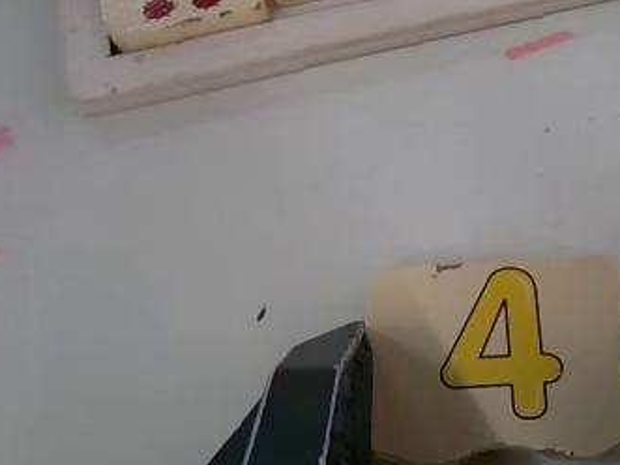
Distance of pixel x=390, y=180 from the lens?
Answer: Pixel x=390, y=180 sits about 11.9 centimeters away.
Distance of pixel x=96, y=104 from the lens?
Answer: Pixel x=96, y=104 sits about 13.4 centimeters away.
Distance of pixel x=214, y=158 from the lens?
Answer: Pixel x=214, y=158 sits about 12.6 centimeters away.
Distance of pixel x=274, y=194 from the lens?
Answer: Pixel x=274, y=194 sits about 12.0 centimeters away.
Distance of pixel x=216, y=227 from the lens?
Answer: Pixel x=216, y=227 sits about 11.9 centimeters away.
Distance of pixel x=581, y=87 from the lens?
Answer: Pixel x=581, y=87 sits about 12.3 centimeters away.
